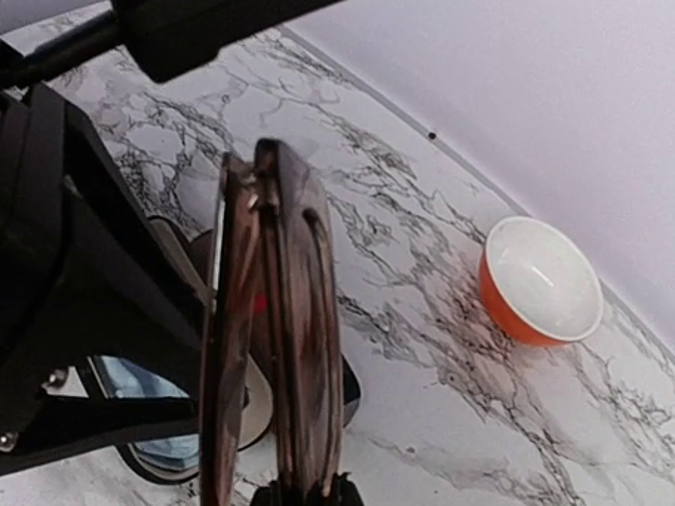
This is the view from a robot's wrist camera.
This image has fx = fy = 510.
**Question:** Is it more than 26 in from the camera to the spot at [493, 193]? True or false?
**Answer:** false

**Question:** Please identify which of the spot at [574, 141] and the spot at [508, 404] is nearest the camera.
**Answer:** That's the spot at [508, 404].

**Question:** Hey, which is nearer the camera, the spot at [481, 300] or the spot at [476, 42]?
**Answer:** The spot at [481, 300] is closer.

